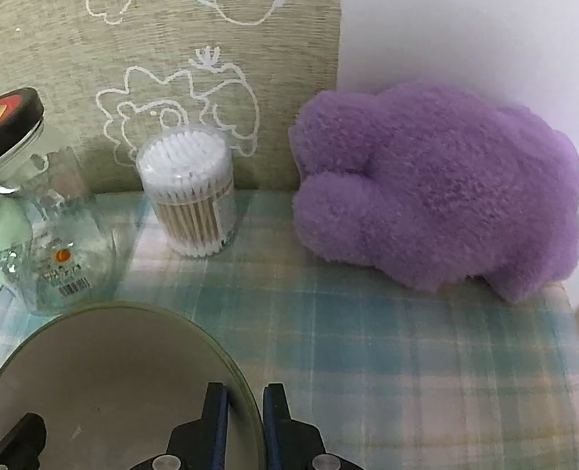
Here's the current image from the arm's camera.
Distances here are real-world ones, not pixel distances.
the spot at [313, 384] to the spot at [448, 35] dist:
24.0 centimetres
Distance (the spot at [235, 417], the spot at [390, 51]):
23.1 centimetres
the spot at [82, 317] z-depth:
12.7 centimetres
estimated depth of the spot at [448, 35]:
19.7 centimetres
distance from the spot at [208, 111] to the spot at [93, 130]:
9.9 centimetres
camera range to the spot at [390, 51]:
21.3 centimetres
